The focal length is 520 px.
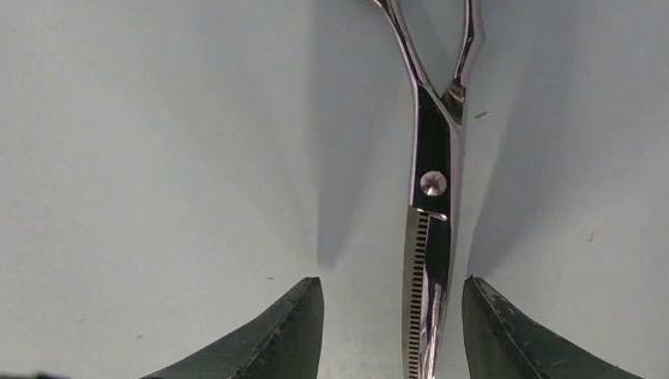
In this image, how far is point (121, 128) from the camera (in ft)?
0.493

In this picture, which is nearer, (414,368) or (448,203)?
(448,203)

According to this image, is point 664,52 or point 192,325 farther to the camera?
point 192,325

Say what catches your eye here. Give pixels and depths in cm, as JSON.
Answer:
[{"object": "toothed scissors", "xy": [431, 178], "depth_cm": 13.4}]

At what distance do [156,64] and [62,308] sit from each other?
0.295 feet

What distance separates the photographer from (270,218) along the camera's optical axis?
0.151 metres

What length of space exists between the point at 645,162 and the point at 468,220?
0.159 feet

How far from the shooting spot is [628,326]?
142 millimetres

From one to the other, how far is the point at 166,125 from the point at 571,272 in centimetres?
12.1

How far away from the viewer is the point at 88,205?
161 millimetres

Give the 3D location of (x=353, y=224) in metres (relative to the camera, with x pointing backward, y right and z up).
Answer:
(-0.147, 0.006, -0.010)

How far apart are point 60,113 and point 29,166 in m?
0.021

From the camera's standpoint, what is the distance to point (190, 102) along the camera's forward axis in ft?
0.472

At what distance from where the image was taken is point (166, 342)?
174 millimetres

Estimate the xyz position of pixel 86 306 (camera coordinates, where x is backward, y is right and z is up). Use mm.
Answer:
(-174, -79, -38)

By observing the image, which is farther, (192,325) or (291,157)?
(192,325)

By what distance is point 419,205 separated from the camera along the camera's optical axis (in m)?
0.137

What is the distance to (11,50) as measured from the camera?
0.148m
